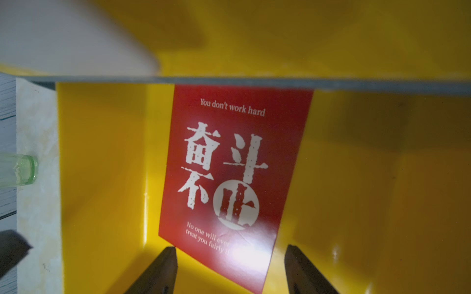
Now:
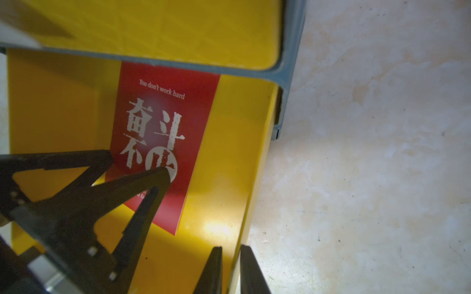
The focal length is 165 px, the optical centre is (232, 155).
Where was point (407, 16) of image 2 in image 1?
out of view
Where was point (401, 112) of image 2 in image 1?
out of view
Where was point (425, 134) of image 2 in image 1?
out of view
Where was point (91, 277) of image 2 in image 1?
moved
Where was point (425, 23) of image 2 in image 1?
out of view
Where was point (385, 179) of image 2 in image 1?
out of view
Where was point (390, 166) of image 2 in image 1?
out of view
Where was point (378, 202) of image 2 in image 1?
out of view
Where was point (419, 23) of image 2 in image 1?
out of view
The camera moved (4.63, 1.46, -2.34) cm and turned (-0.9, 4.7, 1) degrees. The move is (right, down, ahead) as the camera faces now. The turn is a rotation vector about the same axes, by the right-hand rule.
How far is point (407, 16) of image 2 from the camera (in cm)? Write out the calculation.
In image 1: out of view, so can't triangulate
Estimated depth ≈ 17.4 cm
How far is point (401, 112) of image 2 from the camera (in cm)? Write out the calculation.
In image 1: out of view, so can't triangulate
Estimated depth ≈ 17.2 cm
